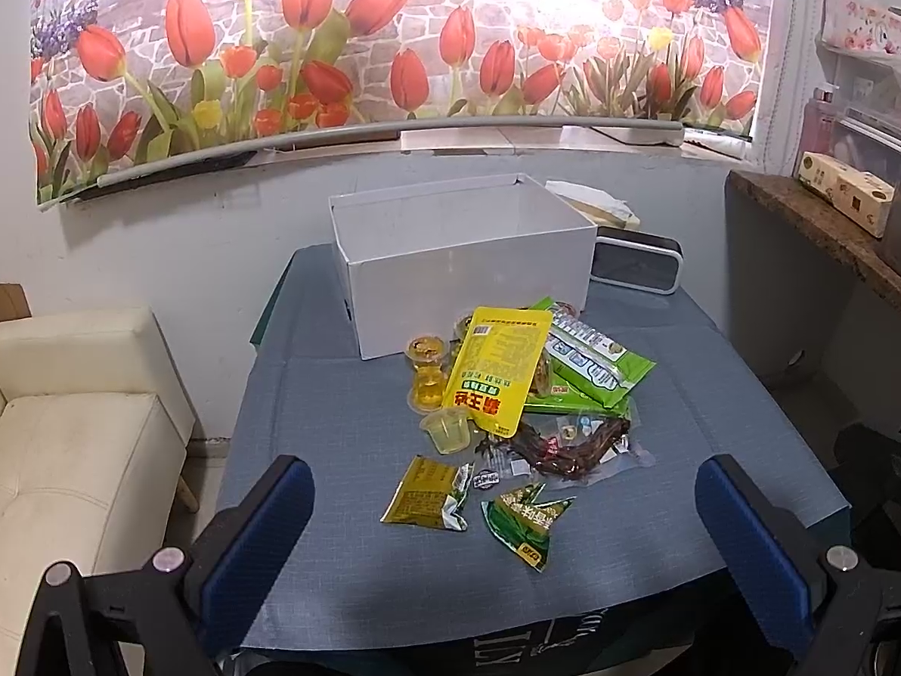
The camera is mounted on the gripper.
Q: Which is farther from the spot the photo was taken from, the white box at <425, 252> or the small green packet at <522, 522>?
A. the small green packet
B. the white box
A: B
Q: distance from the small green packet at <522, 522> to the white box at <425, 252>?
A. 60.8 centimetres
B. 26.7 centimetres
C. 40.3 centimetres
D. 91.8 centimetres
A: B
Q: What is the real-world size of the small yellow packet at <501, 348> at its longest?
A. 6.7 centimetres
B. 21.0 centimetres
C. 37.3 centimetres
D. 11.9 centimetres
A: D
